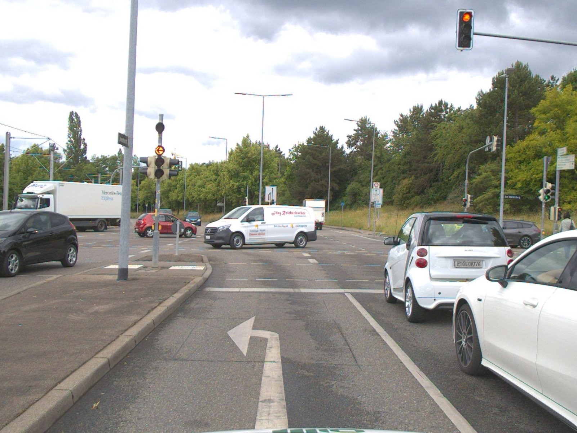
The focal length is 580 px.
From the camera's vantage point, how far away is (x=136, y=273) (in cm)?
1394

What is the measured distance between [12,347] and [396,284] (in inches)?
241

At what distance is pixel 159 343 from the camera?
6755 millimetres

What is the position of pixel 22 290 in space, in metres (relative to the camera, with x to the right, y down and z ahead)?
(-4.68, 1.24, 10.27)

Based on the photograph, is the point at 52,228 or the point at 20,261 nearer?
the point at 20,261

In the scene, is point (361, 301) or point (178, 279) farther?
point (178, 279)

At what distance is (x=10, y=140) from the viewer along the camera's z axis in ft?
153

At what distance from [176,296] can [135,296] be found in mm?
644

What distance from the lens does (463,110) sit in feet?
255

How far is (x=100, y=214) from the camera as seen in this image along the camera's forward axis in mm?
45478

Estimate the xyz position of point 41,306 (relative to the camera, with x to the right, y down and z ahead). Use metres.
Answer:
(-3.51, 1.22, 8.28)

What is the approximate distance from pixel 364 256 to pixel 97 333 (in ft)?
50.4

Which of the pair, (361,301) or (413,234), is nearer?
(413,234)

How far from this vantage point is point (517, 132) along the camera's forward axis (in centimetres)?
5943

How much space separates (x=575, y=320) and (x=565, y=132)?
60.0 meters

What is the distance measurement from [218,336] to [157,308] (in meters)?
1.56

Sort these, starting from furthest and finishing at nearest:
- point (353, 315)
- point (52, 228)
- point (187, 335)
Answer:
point (52, 228)
point (353, 315)
point (187, 335)

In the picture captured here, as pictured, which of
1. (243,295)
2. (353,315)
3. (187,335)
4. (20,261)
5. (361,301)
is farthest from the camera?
(20,261)

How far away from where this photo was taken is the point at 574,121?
54.6 metres

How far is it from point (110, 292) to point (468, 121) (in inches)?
2412

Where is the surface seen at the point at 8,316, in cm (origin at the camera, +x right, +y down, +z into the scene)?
(-363, 124, 756)

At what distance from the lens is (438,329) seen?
7.79 meters

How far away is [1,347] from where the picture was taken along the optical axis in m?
5.84
